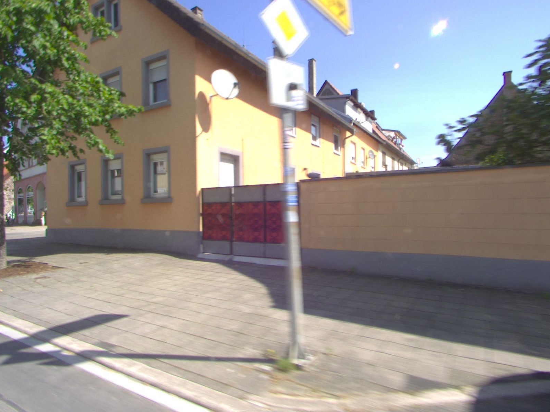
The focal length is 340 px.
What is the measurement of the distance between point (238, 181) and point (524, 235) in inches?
316

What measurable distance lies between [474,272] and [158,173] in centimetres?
913

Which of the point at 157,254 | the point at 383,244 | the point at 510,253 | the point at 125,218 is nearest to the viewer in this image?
the point at 510,253

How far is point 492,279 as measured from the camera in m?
5.82

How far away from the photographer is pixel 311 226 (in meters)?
7.74

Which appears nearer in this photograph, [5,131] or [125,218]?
[5,131]

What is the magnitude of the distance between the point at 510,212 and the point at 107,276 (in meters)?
7.76

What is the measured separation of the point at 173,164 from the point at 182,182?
25.6 inches

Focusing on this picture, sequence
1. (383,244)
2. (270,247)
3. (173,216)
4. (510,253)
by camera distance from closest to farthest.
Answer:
1. (510,253)
2. (383,244)
3. (270,247)
4. (173,216)

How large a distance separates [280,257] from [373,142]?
21048mm

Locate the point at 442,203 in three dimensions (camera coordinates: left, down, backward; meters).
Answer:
(-3.10, -0.04, -6.29)

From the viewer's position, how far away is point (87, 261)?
8.60 metres

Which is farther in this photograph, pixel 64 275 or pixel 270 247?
pixel 270 247

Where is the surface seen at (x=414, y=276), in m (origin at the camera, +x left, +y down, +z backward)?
(-2.69, 1.30, -6.51)

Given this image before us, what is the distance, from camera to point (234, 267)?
7.76m

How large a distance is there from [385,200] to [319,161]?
1064cm

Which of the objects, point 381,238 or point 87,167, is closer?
point 381,238

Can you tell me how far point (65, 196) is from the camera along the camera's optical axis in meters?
13.1

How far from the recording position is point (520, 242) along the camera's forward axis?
5.65 metres

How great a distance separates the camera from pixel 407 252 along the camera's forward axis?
21.7 feet

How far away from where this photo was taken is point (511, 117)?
243 inches

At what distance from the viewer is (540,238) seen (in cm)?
551

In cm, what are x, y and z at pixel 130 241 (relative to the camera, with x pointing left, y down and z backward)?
(481, 114, -1112)
